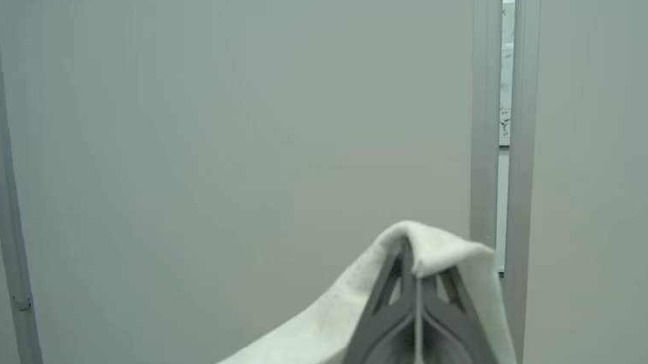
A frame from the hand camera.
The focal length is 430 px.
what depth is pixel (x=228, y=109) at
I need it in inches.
roughly 29.3 in
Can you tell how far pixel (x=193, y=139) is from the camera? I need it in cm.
roughly 77.9 cm
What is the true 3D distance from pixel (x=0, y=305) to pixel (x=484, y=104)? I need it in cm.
roughly 107.4 cm
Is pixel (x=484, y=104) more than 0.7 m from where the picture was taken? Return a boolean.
false
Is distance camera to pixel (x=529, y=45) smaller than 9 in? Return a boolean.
false
